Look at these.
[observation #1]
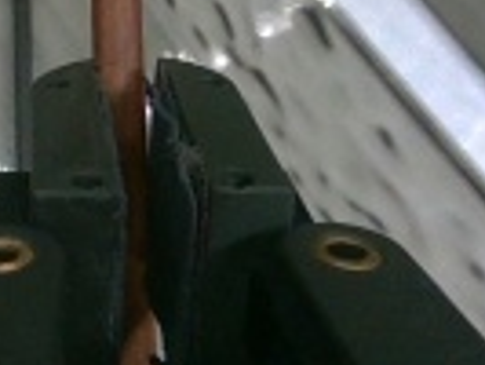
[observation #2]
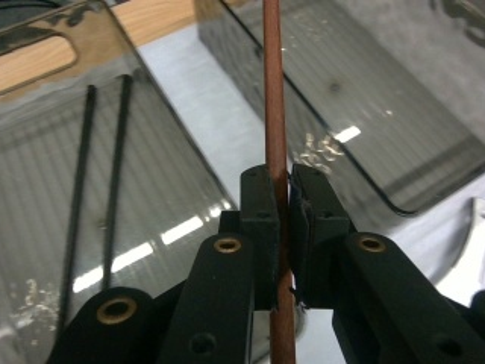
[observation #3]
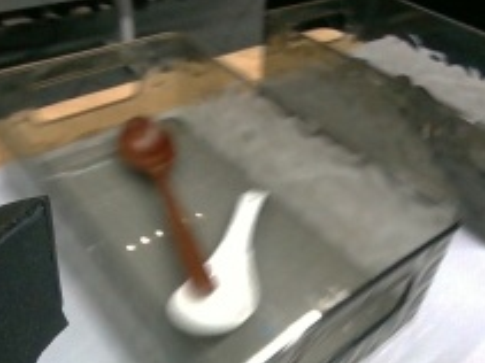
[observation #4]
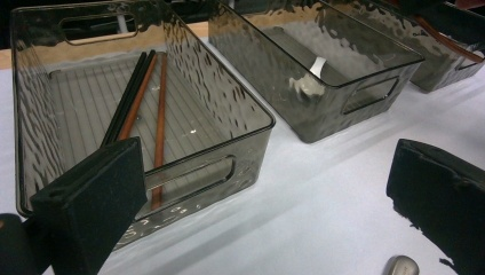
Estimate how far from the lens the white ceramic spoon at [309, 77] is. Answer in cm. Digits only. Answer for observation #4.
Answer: 23.1
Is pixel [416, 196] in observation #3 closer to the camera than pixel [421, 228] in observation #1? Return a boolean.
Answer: false
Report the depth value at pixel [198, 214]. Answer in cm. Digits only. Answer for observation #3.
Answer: 33.9
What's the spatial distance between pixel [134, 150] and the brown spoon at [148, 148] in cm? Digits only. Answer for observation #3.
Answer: 1.0
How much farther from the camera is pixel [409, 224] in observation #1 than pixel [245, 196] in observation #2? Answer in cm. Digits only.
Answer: 10.0
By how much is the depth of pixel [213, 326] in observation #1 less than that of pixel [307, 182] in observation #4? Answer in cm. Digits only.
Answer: 15.4
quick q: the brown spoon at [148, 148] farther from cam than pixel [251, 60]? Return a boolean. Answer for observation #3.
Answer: false
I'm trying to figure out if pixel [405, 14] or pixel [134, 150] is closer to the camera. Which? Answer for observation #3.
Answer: pixel [134, 150]
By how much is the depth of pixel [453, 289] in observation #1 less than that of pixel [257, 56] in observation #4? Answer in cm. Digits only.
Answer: 10.6
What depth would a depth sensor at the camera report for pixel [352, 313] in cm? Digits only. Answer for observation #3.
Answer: 20.3
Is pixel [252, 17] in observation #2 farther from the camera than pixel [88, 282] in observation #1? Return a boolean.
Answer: true
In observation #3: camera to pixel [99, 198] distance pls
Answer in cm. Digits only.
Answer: 34.5
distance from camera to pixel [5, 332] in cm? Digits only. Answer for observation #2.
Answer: 20.4
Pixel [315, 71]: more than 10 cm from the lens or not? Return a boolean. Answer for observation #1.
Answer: true
